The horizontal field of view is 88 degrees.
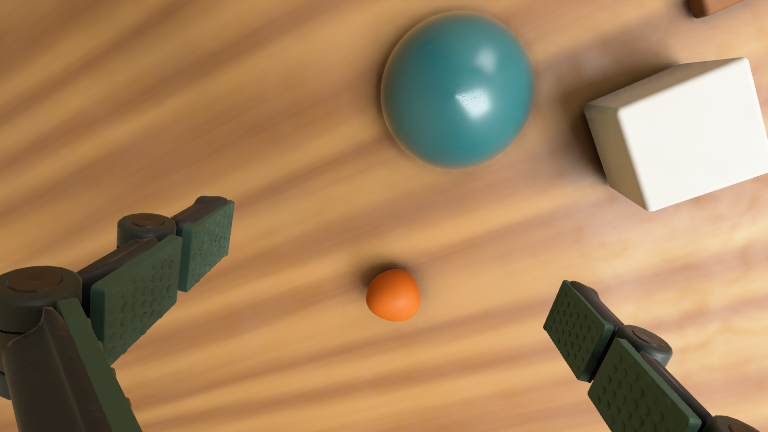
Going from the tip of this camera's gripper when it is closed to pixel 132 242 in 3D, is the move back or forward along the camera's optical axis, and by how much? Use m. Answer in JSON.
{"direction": "back", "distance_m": 0.054}

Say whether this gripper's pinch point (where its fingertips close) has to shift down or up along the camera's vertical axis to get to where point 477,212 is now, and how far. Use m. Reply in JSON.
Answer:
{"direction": "up", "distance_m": 0.024}

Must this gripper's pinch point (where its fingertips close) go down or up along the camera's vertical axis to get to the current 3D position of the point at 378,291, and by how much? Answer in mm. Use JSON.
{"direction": "down", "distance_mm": 33}

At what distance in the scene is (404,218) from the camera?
304mm

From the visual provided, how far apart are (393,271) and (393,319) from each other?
0.035 meters

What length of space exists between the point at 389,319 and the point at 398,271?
0.117 feet

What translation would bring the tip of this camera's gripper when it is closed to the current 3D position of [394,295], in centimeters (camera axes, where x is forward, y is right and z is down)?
(11.5, 0.3, 3.5)

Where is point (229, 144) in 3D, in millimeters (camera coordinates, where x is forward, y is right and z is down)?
(311, -119, -55)

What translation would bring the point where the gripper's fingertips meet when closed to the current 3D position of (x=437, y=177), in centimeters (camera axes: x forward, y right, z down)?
(12.1, 3.4, -4.9)

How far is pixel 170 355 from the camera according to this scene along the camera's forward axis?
1.268 feet

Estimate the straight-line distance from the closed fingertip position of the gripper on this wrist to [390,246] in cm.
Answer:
14.4

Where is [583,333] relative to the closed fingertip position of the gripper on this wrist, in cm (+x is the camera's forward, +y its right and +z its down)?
(-2.1, 6.8, 2.2)

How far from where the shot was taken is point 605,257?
0.287 metres

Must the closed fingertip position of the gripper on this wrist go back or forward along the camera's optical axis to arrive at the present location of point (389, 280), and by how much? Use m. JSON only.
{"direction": "forward", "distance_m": 0.123}

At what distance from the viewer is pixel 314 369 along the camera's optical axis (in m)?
0.362

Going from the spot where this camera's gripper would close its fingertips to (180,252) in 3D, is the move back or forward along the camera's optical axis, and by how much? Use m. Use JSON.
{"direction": "back", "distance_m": 0.045}

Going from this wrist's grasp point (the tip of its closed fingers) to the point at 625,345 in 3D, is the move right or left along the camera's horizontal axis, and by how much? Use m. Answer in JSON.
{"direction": "right", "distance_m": 0.071}

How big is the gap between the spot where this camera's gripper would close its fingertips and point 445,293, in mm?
159

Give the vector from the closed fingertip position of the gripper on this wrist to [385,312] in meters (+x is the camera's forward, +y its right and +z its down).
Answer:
(0.119, -0.004, 0.048)

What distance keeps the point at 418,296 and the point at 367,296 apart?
0.038 meters
